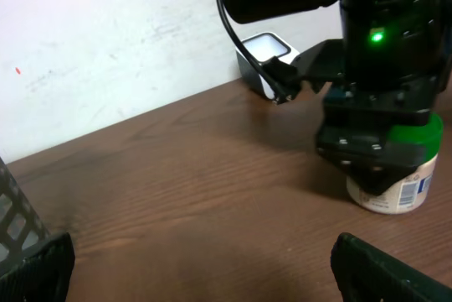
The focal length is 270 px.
The TCP must translate sideways to align with the green-lidded jar at x=403, y=197, by 18.1 cm to the right.
The approach depth from the fingertips to the green-lidded jar at x=403, y=197 is about 12.6 cm.
